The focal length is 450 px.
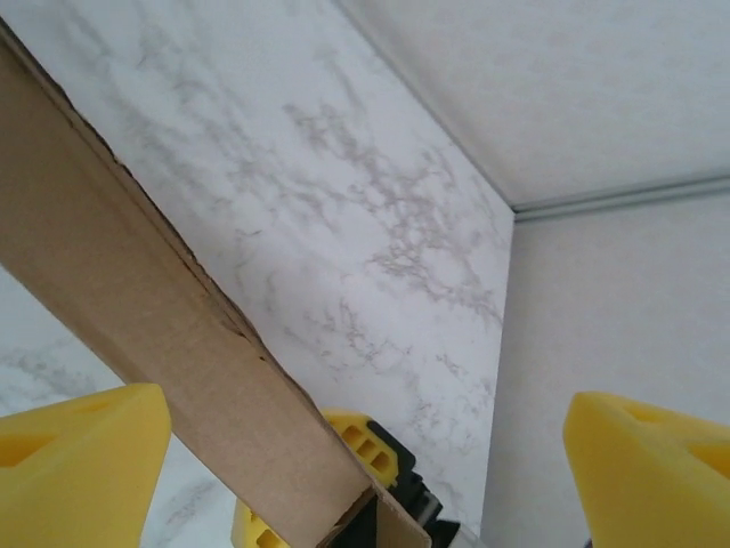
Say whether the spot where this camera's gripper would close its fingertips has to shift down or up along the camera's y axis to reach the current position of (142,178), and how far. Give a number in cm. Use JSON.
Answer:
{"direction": "up", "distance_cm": 10.2}

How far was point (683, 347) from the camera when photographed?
26.46 inches

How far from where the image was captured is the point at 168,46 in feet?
1.205

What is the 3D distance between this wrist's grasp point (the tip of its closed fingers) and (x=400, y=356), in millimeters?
492

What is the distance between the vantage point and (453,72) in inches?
24.84

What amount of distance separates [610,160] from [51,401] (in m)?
0.810

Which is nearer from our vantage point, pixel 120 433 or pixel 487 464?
pixel 120 433

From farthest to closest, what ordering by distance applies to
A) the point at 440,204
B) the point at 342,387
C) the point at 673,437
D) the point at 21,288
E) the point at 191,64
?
the point at 440,204
the point at 342,387
the point at 191,64
the point at 21,288
the point at 673,437

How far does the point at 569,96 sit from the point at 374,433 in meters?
0.576

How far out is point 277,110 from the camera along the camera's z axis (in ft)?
1.479

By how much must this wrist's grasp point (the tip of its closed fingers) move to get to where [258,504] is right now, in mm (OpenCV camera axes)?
(-49, 76, 107)

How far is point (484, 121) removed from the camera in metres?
0.713

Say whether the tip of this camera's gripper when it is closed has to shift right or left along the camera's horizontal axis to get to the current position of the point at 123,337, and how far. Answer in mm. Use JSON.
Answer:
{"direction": "left", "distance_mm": 86}

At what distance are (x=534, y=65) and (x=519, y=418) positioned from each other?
0.567m

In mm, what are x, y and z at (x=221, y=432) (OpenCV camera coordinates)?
(-59, 67, 186)

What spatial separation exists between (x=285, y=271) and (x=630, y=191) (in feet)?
2.200

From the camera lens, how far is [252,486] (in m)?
0.198

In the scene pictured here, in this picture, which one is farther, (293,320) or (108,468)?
(293,320)

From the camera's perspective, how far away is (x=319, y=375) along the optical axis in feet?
1.542

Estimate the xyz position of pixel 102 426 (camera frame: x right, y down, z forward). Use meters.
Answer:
(-0.043, 0.025, 0.073)

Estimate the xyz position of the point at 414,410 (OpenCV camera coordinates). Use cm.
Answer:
(6.8, 18.3, 59.2)

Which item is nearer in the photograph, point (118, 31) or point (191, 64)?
point (118, 31)

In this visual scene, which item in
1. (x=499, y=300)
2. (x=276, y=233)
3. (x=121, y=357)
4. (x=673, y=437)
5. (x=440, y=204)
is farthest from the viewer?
(x=499, y=300)

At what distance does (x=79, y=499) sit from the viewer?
68mm

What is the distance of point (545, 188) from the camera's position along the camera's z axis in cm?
85.7

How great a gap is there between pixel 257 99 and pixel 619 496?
438mm

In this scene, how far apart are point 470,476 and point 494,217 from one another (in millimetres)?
445
